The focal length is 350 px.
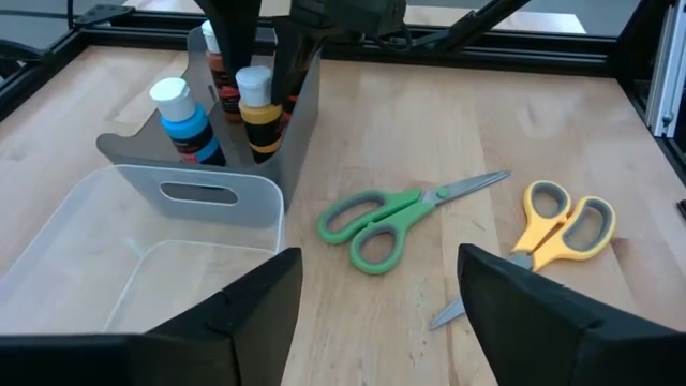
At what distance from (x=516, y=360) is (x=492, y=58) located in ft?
1.46

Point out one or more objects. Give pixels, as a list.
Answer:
- clear bin (102,251)

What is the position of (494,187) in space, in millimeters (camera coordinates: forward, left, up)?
(327, -141, 9)

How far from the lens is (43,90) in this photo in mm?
431

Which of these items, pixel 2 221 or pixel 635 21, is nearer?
pixel 2 221

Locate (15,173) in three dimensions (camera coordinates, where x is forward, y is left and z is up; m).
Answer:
(0.345, 0.332, 0.024)

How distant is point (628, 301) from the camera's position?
256 mm

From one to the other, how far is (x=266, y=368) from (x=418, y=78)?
42.5cm

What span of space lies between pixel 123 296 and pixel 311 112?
0.753 feet

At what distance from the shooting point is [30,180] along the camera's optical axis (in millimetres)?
339

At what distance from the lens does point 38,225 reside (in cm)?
30.6

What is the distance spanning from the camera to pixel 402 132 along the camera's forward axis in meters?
0.38

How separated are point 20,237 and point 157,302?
0.15 metres

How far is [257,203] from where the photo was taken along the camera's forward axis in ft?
0.83

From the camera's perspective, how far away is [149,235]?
289mm

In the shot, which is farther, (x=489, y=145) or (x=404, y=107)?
(x=404, y=107)

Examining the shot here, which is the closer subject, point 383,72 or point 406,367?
point 406,367

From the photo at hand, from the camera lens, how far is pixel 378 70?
45.5 cm
